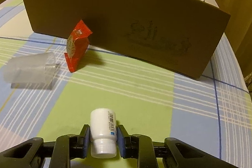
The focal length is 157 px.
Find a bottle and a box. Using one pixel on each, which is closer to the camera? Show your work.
Bottle: pixel (103, 130), depth ≈ 12.9 cm
Box: pixel (124, 30), depth ≈ 21.1 cm
Depths: 12.9 < 21.1
Answer: bottle
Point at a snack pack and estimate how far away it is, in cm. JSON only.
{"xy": [77, 46], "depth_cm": 21.2}
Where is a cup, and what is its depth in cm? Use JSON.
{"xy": [31, 70], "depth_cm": 20.1}
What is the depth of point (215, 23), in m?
0.137
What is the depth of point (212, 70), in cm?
22.7
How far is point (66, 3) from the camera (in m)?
0.212
